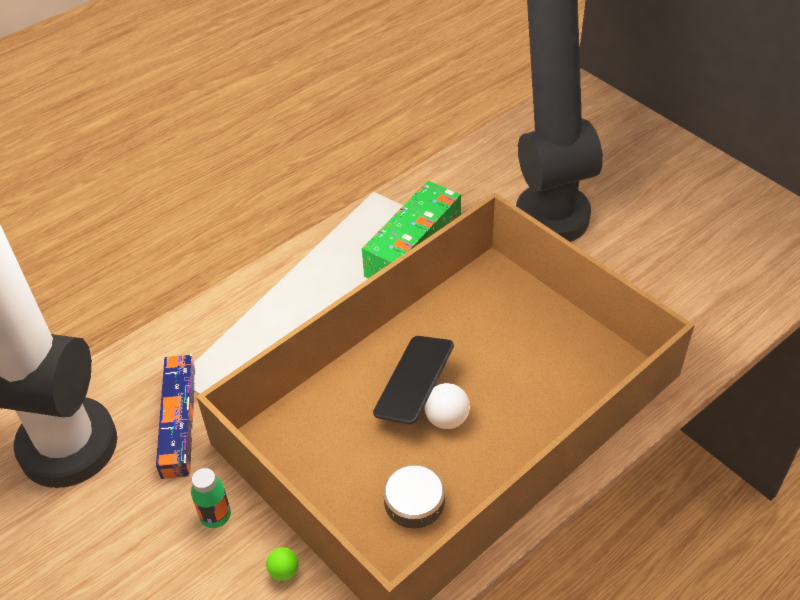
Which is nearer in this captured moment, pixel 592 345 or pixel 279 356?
pixel 279 356

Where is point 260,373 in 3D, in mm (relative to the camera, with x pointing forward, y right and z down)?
(1468, -203, 107)

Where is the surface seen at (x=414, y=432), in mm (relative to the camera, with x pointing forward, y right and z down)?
(1494, 21, 196)

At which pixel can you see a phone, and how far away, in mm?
[413,379], 1493 mm

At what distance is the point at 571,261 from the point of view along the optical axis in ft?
5.229

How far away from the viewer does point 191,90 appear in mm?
3450

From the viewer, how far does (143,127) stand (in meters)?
3.323

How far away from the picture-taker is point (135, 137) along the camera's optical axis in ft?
10.791

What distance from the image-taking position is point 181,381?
1524 millimetres

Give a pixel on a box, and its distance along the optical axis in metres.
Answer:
(411, 226), 1.686 metres

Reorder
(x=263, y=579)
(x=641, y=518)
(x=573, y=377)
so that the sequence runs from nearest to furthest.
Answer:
(x=263, y=579) < (x=573, y=377) < (x=641, y=518)

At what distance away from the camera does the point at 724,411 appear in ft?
7.545

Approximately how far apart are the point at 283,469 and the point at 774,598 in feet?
4.195

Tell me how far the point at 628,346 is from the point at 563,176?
0.969 feet

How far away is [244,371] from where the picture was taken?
143.7 cm

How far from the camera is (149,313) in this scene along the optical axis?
109.33 inches

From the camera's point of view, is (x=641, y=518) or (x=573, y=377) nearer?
(x=573, y=377)

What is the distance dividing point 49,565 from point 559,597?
3.935ft

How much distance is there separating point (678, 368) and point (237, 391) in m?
0.661
